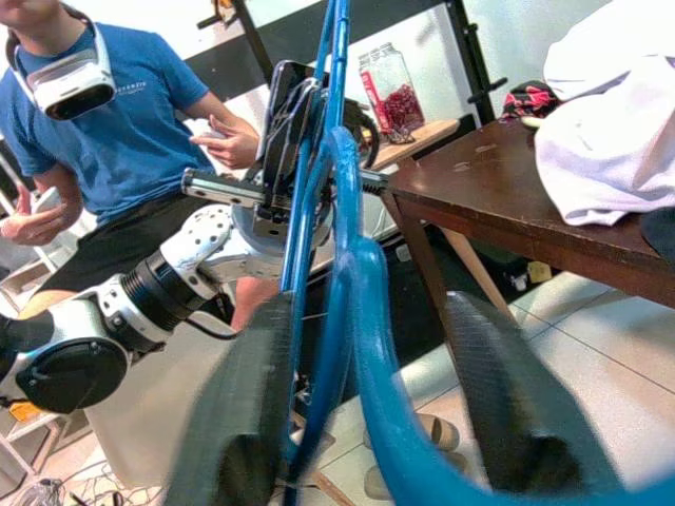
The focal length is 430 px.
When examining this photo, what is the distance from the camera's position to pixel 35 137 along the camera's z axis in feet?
3.323

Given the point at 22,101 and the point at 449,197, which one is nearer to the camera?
the point at 449,197

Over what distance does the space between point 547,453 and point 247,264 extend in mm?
266

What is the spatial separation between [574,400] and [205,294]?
30.0 cm

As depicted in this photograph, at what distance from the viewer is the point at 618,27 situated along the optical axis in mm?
510

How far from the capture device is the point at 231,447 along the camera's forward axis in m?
0.068

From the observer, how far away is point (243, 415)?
0.228 feet

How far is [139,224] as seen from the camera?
1018 millimetres

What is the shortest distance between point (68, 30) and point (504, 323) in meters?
1.154

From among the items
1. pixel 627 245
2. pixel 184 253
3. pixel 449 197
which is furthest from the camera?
pixel 449 197

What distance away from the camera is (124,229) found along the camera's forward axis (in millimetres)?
1009

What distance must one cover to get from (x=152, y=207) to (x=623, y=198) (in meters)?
0.960

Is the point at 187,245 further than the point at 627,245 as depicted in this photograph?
No

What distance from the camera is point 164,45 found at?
1.047m

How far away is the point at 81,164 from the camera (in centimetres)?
102.8

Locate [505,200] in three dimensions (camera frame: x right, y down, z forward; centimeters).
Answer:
(23.9, -6.6, 60.5)

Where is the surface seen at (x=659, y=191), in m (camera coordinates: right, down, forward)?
(0.324, -0.056, 0.427)

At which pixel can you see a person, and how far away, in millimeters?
(107, 127), 998 millimeters
